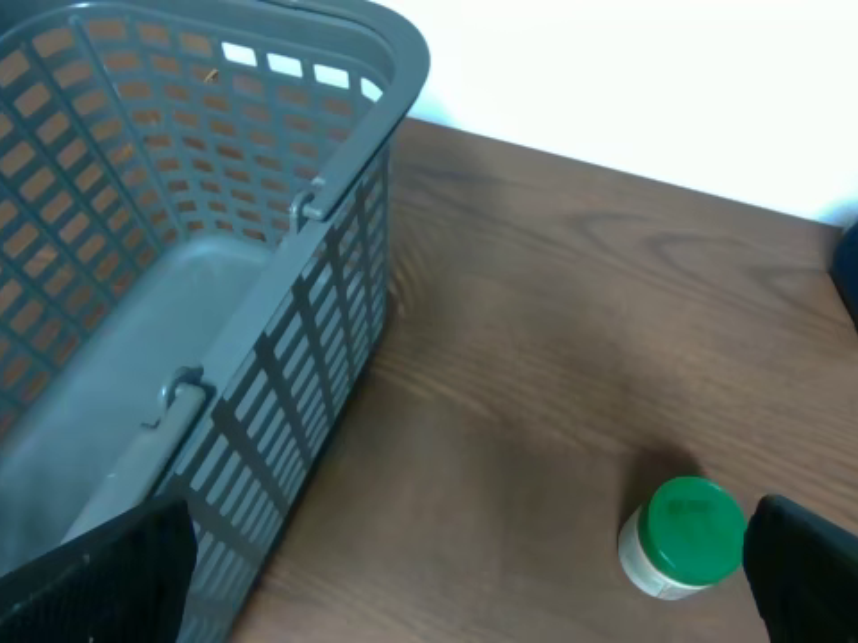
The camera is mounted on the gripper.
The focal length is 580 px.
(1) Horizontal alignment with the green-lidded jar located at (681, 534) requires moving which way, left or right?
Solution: right
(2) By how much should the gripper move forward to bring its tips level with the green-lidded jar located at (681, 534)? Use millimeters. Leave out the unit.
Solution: 204
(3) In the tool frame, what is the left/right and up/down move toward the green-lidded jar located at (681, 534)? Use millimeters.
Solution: 140 to the right, 216 down
